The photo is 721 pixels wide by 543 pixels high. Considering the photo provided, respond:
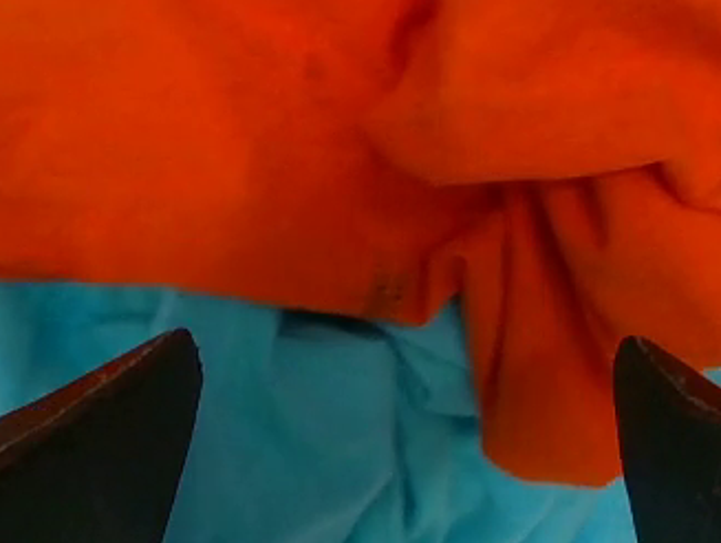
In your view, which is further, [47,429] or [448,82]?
[448,82]

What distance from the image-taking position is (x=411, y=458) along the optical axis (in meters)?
0.19

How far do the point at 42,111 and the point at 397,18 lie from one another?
69mm

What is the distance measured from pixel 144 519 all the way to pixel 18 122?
0.07 metres

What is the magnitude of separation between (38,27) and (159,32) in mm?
22

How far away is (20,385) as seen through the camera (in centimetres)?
16.3

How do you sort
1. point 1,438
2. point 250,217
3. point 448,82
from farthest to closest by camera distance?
point 250,217 > point 448,82 > point 1,438

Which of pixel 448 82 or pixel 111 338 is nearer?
pixel 448 82

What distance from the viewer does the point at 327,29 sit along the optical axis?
6.76 inches

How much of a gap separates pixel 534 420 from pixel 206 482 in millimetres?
67

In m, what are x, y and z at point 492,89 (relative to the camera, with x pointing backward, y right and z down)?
(-0.139, 0.022, -0.030)

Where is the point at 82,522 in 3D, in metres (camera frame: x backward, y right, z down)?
(-0.105, -0.033, 0.029)

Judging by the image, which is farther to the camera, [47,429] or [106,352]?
[106,352]

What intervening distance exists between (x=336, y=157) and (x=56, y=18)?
0.06m

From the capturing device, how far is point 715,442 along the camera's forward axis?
0.10 metres

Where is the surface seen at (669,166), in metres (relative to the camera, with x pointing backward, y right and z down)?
(-0.143, 0.053, -0.018)

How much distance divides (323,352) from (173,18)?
0.228ft

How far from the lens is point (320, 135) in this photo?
0.548 ft

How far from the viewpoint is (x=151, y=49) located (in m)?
0.16

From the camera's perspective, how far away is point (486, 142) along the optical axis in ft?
0.46

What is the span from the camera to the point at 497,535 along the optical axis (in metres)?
0.22

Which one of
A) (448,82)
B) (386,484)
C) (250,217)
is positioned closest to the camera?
(448,82)

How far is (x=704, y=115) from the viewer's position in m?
0.15
